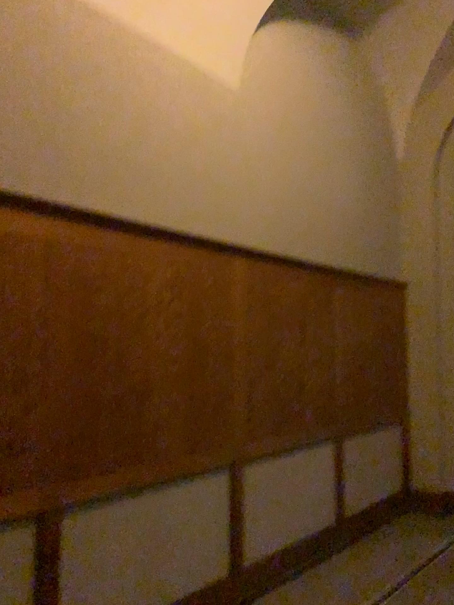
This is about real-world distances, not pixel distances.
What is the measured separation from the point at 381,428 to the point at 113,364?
9.88 feet

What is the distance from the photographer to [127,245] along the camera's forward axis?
261 cm

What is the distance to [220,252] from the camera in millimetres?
3127

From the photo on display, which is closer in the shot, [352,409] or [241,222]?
[241,222]

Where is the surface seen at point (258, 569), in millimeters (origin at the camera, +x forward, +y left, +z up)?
(3209, -201, -1738)

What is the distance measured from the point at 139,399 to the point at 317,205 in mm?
2214

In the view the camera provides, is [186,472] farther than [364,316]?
No

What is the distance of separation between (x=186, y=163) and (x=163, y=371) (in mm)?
1225

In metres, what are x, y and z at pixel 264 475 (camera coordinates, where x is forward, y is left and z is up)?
(3.37, -0.26, -1.19)

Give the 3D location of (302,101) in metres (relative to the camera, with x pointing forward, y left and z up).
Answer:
(3.95, -0.60, 1.52)

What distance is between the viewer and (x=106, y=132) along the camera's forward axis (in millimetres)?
2572

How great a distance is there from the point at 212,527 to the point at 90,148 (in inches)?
87.9

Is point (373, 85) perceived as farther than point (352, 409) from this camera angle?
Yes

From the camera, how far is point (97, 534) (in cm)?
241

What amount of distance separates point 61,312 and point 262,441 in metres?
1.69

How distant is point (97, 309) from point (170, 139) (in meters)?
1.11

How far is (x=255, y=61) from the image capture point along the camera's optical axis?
11.6 feet

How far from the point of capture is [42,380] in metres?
2.22

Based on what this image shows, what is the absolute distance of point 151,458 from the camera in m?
2.65

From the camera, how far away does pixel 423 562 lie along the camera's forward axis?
140 inches

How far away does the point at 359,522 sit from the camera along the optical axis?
4219 millimetres

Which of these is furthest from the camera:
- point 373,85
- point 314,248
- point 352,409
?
point 373,85

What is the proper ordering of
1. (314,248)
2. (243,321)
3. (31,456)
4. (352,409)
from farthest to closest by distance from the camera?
(352,409) > (314,248) > (243,321) > (31,456)
